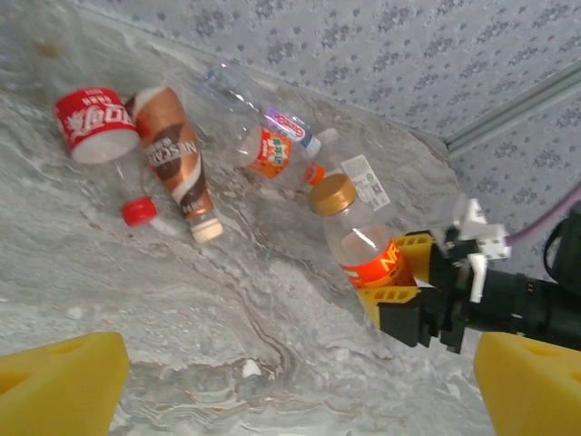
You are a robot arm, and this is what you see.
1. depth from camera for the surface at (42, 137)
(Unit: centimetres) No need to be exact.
34 cm.
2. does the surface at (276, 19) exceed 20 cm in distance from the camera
Yes.
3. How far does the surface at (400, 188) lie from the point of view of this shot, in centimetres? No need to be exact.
67 cm.
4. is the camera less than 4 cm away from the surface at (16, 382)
No.
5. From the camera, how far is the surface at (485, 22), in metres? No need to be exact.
0.55 m.
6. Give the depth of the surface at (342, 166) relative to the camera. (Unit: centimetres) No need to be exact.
51 cm.
